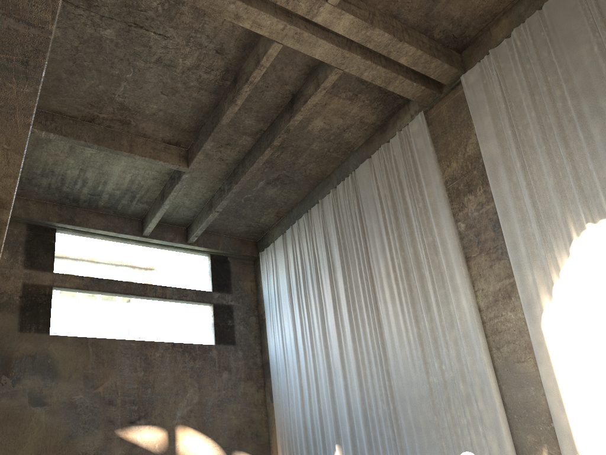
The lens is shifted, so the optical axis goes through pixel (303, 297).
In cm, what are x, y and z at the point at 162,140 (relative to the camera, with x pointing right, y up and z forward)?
(-341, 381, 1263)

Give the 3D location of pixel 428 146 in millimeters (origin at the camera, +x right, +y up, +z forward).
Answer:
(2749, 3304, 11371)

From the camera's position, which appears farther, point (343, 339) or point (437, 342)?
point (343, 339)

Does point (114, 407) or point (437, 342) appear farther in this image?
point (114, 407)

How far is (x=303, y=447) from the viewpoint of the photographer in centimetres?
1413

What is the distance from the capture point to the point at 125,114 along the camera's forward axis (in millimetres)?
11652

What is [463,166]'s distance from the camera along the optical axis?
10709mm

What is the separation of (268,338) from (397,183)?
6.71 m

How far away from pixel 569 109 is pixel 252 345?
11204 millimetres

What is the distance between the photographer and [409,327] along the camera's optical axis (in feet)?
37.0

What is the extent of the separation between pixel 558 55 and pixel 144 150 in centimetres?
887

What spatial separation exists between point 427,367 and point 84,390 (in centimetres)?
880

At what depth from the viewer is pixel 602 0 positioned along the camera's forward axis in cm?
842

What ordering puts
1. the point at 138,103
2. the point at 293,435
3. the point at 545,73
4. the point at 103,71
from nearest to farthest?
the point at 545,73 < the point at 103,71 < the point at 138,103 < the point at 293,435

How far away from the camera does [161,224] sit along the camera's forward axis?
16.2 meters

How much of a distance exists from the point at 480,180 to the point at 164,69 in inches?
266

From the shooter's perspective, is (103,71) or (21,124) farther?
(103,71)

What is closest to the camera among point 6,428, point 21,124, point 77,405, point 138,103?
point 21,124

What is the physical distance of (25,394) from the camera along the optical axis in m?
12.8

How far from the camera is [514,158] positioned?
9482 mm

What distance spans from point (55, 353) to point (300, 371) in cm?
649

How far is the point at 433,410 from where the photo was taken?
10.4m

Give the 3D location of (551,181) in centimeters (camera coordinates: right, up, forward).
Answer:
(420, 197, 880)
